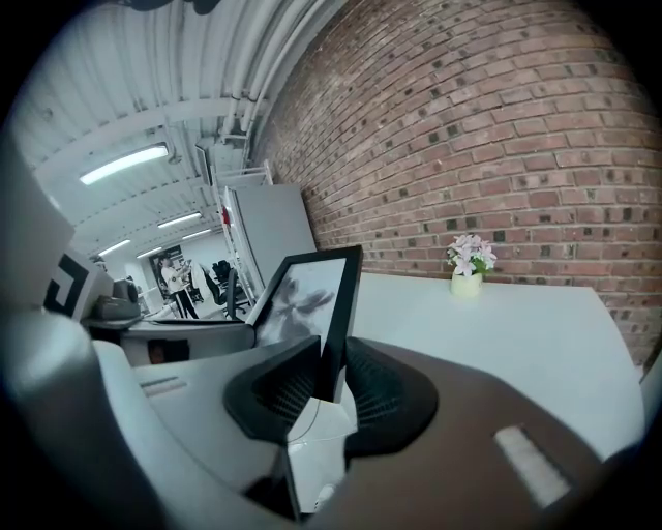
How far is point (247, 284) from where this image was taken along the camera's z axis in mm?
1311

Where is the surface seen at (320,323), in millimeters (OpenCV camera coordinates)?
(-12, 48, 124)

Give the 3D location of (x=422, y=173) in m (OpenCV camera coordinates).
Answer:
(0.341, -0.356, 0.514)

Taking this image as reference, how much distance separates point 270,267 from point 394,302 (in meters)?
0.782

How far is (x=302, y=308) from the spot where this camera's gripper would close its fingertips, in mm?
40

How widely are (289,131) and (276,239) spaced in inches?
36.05

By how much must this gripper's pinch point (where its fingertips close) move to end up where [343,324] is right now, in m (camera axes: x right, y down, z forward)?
(0.014, -0.007, 0.010)

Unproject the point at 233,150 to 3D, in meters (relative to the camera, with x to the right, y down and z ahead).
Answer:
(-1.314, -1.481, 1.559)

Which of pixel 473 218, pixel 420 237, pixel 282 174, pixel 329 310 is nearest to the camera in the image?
pixel 329 310

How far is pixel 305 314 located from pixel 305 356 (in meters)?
0.047

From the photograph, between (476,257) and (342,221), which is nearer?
(476,257)

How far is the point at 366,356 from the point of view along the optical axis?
0.266 feet

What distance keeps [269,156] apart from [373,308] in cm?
180.5

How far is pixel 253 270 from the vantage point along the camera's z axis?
91.3cm

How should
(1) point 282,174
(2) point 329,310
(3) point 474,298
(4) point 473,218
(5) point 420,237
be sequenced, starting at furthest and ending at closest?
(1) point 282,174, (5) point 420,237, (4) point 473,218, (3) point 474,298, (2) point 329,310

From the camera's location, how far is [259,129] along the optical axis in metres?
1.383

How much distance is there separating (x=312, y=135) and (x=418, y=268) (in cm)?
104.0

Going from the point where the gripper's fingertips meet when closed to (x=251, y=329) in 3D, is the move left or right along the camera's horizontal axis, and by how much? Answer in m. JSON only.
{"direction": "left", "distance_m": 0.071}

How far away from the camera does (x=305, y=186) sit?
1121 mm

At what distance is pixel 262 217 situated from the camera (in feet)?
3.057

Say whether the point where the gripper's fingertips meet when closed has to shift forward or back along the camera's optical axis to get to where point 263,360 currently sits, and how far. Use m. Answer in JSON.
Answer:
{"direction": "back", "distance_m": 0.044}

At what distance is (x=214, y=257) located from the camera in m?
3.584

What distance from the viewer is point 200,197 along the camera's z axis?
2.647m

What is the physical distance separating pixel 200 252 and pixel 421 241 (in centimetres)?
469.7

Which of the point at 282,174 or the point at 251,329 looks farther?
the point at 282,174

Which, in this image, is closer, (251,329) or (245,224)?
(251,329)

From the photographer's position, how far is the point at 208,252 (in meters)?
3.459
